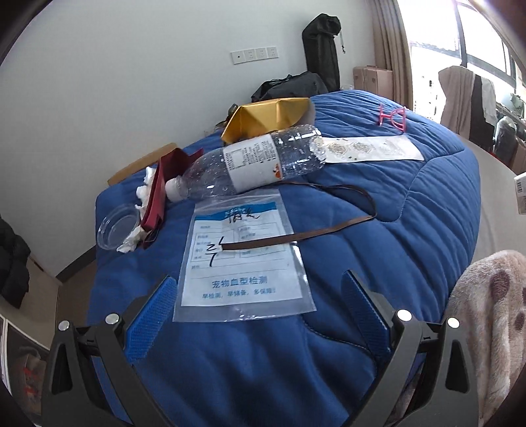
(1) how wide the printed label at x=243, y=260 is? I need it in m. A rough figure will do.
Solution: About 0.09 metres.
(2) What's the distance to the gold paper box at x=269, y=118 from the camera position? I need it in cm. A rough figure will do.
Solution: About 23 centimetres.
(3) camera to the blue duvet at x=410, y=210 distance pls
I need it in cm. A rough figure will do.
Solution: About 19 centimetres.
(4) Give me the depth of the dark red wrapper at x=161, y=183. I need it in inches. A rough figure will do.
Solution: About 9 inches.
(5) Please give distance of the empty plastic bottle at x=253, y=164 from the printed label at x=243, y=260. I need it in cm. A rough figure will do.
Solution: About 11 centimetres.
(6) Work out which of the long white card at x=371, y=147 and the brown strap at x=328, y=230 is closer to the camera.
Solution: The brown strap.
